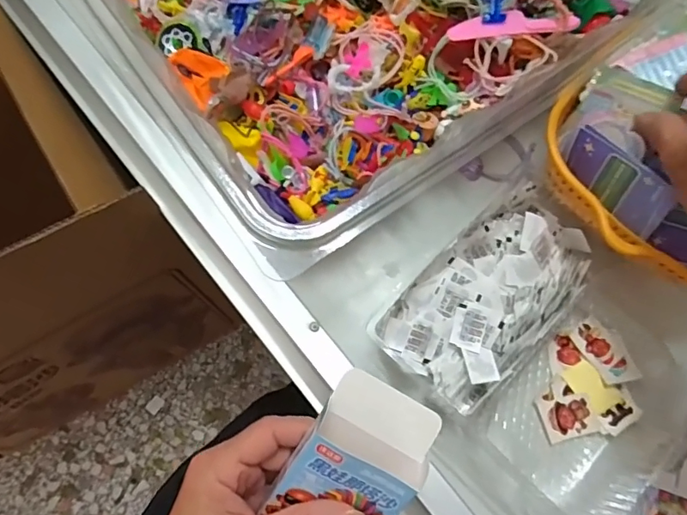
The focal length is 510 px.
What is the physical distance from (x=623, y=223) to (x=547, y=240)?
0.176 ft

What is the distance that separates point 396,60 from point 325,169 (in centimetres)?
10.3

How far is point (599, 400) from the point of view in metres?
0.398

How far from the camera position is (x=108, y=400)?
1.025 metres

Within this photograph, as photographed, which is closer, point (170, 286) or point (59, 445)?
point (170, 286)

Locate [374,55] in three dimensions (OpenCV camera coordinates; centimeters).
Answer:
(2.5, -16.4, 41.4)

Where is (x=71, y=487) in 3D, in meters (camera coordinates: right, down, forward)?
(-0.531, 0.449, 0.999)

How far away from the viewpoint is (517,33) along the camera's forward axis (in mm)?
394

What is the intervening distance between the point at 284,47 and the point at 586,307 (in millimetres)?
327

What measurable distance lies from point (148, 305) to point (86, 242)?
0.826 feet

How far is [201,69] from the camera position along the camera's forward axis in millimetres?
435

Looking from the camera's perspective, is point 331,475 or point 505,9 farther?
point 505,9

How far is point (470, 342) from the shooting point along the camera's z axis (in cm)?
38.3

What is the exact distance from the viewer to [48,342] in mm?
632

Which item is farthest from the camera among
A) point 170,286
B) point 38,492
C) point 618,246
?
point 38,492

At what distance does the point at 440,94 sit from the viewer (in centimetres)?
41.2

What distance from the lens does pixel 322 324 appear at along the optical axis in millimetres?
413

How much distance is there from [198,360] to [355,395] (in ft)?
2.784

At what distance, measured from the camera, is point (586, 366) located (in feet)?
1.337

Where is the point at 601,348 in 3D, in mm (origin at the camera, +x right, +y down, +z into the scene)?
(208, 73, 411)

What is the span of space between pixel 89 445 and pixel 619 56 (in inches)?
42.92

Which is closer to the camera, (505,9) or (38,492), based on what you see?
(505,9)

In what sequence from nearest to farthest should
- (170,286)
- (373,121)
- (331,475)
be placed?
(331,475)
(373,121)
(170,286)
